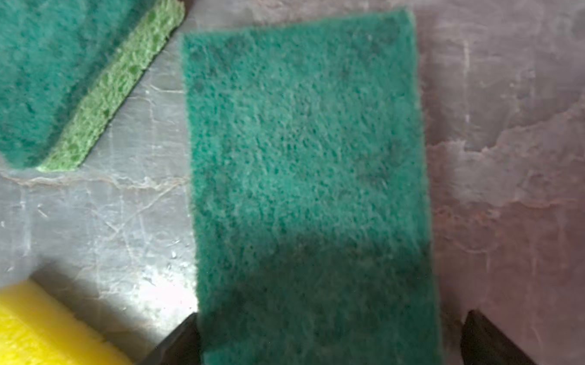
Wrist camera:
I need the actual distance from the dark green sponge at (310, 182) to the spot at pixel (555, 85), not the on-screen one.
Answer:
3.5in
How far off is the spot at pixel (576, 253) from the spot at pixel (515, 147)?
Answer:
1.5in
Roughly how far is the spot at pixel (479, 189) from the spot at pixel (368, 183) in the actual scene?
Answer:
1.7in
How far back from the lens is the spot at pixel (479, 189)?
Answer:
3.6in
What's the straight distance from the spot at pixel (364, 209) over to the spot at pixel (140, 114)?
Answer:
3.4in
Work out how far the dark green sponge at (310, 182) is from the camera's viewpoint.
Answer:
3.3in
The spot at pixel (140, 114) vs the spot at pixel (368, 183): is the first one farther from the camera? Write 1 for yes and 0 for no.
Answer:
1
